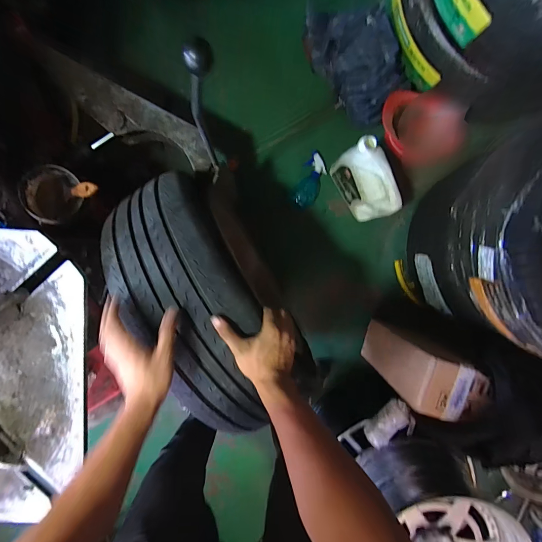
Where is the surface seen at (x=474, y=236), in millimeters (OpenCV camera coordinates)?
(490, -84, 726)

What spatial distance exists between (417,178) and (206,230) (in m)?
0.82

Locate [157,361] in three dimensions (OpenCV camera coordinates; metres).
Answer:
(-0.161, 0.128, 0.428)

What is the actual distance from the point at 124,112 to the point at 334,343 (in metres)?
0.98

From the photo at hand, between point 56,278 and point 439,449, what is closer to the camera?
point 56,278

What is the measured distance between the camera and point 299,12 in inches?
38.22

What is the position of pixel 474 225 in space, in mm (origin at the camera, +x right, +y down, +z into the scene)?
(491, -111, 727)

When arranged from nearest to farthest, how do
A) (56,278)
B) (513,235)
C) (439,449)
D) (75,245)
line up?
(56,278) < (513,235) < (75,245) < (439,449)

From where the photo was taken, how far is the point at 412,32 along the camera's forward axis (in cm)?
84.9

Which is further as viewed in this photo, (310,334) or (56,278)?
(310,334)

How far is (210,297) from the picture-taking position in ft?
1.61

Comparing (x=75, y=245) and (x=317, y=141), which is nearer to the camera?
(x=75, y=245)

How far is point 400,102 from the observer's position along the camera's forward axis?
34.90 inches

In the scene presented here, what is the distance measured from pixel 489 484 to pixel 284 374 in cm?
128.1

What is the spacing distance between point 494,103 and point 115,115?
3.139ft

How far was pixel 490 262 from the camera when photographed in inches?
26.79

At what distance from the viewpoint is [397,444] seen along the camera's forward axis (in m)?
0.88

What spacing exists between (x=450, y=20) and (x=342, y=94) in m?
0.33

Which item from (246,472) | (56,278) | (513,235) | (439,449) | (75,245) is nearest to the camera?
(56,278)

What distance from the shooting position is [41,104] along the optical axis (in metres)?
0.77

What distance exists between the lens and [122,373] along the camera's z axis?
1.409ft

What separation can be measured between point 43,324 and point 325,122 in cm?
99.6

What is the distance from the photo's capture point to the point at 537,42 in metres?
0.63
